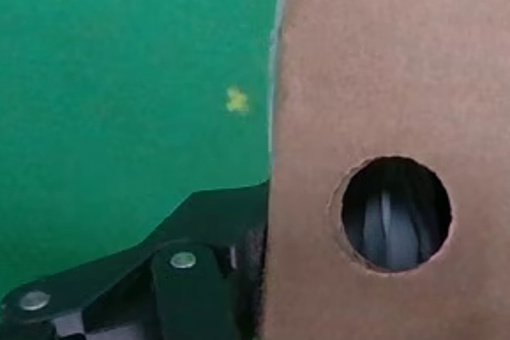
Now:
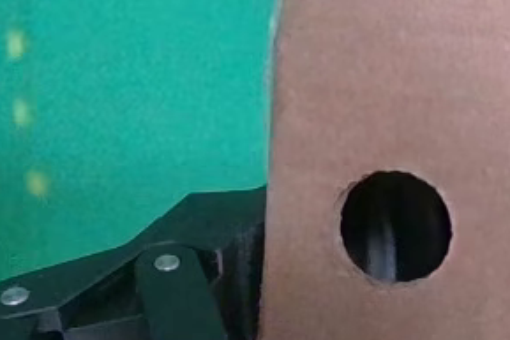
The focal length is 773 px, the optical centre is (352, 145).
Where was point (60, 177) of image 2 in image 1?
hidden
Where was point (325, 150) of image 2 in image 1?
moved
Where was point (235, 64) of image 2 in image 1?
out of view
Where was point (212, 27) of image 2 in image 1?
out of view
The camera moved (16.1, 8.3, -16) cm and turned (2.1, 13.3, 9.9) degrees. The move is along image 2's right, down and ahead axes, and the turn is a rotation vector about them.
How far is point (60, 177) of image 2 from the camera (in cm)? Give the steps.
In image 1: hidden, so can't triangulate
Estimated depth ≈ 54.1 cm
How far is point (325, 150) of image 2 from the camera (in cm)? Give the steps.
In image 1: it moved, so can't triangulate
Estimated depth ≈ 12.0 cm
